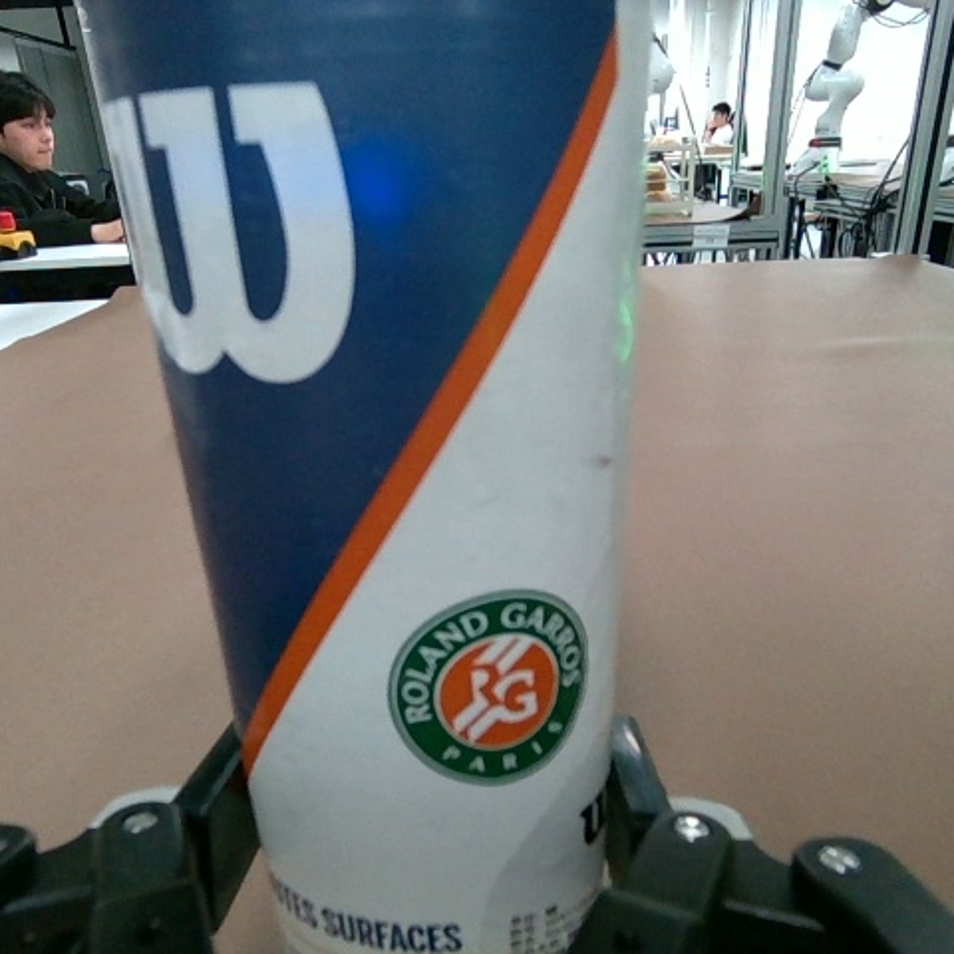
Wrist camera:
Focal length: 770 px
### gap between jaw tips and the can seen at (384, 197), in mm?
128 mm

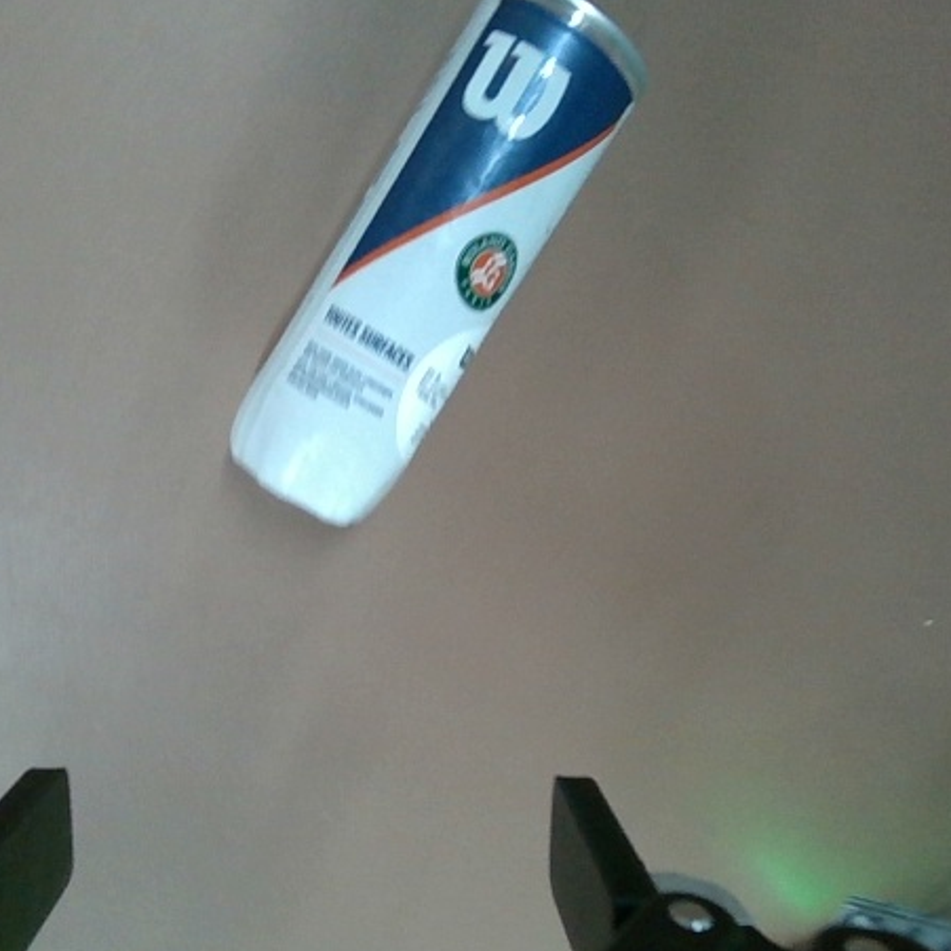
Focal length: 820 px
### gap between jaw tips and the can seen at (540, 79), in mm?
266 mm

